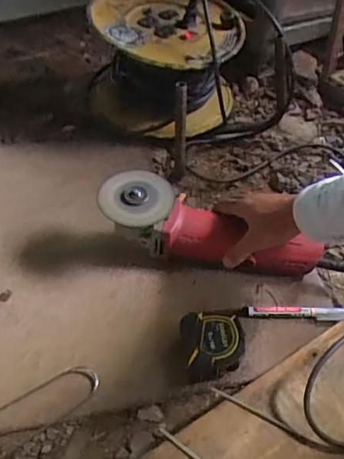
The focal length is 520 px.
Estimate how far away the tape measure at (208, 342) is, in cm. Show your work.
Endpoints: (212, 312), (212, 379)
Real size ≈ 7.8 cm
Size in the image = 379 − 312 = 67 px
Depth = focal length × real size / size in the image = 520 × 7.8 / 67 = 60.5 cm
